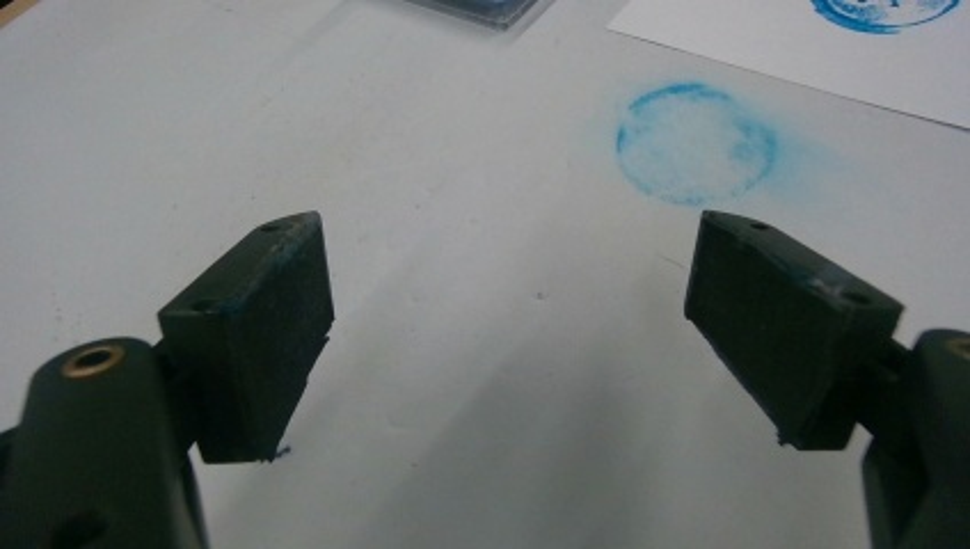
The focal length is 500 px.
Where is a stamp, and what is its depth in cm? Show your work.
Position in the image: (696, 145)
Edge pixels: (622, 119), (767, 173)
Span in the image = √((767 - 622)² + (173 - 119)²) = 155 px
Real span ≈ 4.6 cm
Distance = focal length × real span / span in the image = 500 × 4.6 / 155 = 14.8 cm
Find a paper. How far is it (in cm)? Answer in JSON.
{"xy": [877, 51], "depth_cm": 15.2}
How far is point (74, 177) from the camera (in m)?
0.209
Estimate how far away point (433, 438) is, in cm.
12.2
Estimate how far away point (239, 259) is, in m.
0.081
